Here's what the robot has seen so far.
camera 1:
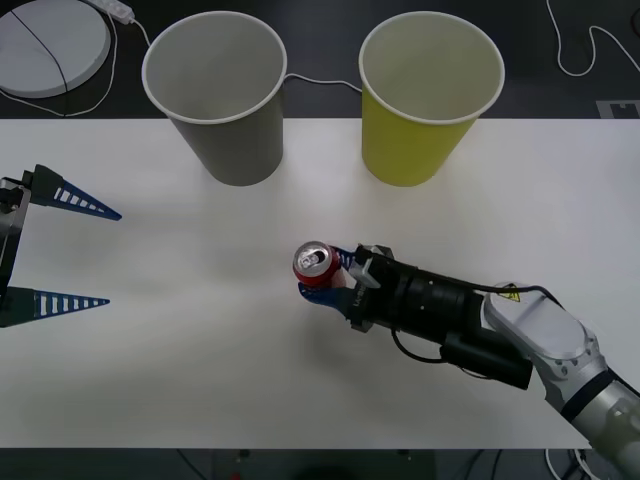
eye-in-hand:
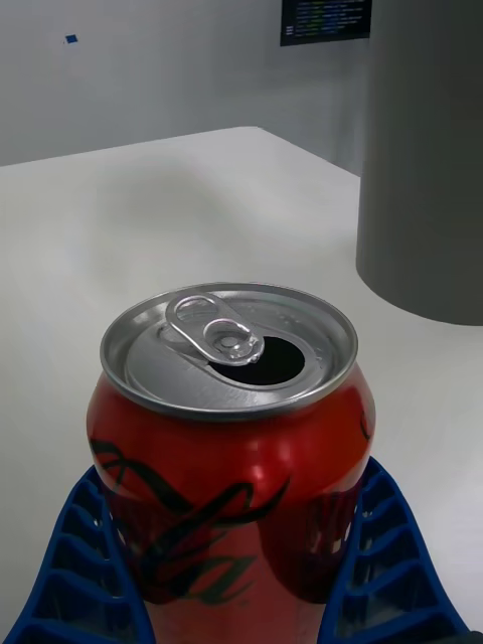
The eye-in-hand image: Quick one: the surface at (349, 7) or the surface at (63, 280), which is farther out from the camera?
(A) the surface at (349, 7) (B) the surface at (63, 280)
A
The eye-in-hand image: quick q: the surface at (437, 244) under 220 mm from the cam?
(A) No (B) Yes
A
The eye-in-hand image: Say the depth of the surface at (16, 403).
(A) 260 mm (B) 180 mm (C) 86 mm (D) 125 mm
A
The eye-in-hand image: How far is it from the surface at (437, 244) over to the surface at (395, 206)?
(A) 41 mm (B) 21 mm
A
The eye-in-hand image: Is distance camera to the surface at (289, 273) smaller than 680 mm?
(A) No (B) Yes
B
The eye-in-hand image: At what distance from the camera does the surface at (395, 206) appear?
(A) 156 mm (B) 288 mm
B
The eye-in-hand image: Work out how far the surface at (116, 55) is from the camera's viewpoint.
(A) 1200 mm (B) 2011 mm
A
